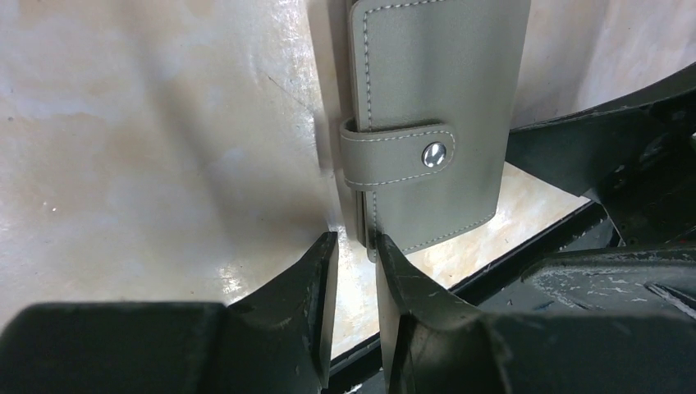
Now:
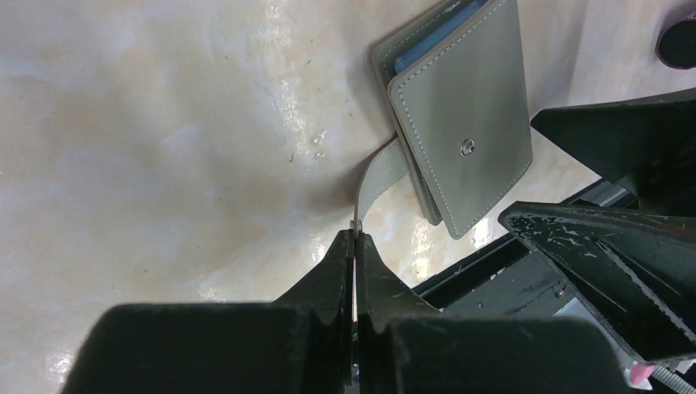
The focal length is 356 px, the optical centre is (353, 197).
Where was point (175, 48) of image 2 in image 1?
[220, 73]
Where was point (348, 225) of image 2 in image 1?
hidden
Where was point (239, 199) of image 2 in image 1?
[281, 218]
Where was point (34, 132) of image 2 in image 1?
[86, 168]
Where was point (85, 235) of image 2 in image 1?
[135, 262]
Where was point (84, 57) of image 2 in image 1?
[131, 89]
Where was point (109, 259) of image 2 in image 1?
[158, 284]
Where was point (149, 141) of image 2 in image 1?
[195, 168]
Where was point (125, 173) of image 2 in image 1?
[171, 201]
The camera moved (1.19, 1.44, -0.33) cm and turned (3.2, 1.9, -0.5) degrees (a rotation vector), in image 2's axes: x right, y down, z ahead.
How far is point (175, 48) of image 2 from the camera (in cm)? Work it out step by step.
Match in image 1: (220, 73)
Lens distortion: small
With the camera's turn undone = (220, 73) rotated by (-3.2, -1.9, 0.5) degrees = (210, 92)
Disparity in y = 92 - 48 = 44 px
Pixels from centre = 92 - 197 = -105 px
Depth = (focal length × move down - pixels from centre × move ahead) / disparity = (356 × 1.44 - (-105) × (-0.33)) / 44 = (512.64 - 34.65) / 44 = 477.99 / 44 = 10.9 cm
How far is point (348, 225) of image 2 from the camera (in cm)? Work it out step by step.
Match in image 1: hidden, so can't triangulate
Estimated depth ≈ 17.1 cm
